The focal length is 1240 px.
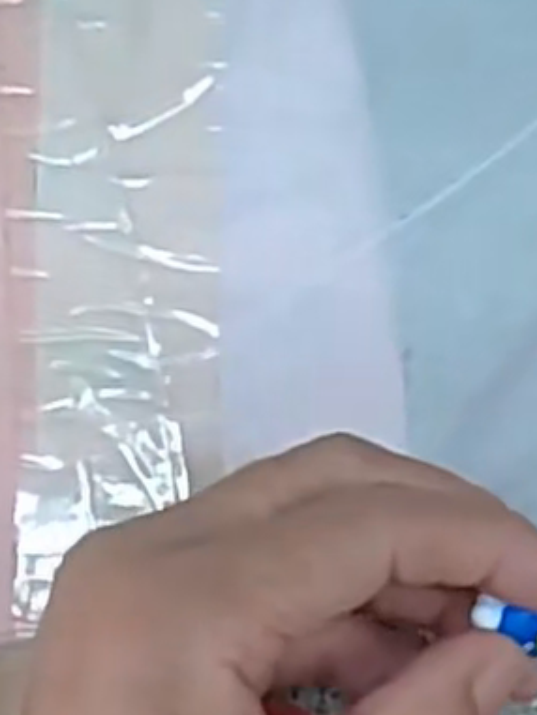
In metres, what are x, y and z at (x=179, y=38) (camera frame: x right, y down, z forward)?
(-0.021, -0.075, 0.305)

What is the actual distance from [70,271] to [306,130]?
0.214ft

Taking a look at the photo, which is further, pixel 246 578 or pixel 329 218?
pixel 329 218

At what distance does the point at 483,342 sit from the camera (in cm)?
29.7

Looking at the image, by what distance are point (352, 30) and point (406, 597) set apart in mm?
141

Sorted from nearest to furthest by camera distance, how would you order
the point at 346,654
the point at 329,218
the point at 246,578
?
the point at 246,578, the point at 346,654, the point at 329,218

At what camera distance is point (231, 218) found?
0.30 meters

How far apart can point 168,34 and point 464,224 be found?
0.08m

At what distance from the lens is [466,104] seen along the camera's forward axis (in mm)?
306

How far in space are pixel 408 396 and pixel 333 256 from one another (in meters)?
0.04

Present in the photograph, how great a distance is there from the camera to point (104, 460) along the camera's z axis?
11.17 inches

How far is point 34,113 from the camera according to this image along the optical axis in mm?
299

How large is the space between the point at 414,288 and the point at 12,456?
10.2 centimetres

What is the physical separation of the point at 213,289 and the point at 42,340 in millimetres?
41

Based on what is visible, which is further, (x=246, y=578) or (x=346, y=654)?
(x=346, y=654)

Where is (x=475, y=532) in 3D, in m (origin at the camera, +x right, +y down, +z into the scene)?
(0.035, 0.029, 0.206)

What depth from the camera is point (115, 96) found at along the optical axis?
0.30 m

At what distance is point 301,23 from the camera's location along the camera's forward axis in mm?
306

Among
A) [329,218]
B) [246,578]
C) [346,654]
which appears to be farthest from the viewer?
[329,218]

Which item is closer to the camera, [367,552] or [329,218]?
[367,552]

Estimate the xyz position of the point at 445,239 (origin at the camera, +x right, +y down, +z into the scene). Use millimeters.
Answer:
(42, -27, 299)

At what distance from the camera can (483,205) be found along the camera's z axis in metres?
0.30

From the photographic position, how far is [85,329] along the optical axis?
290 mm
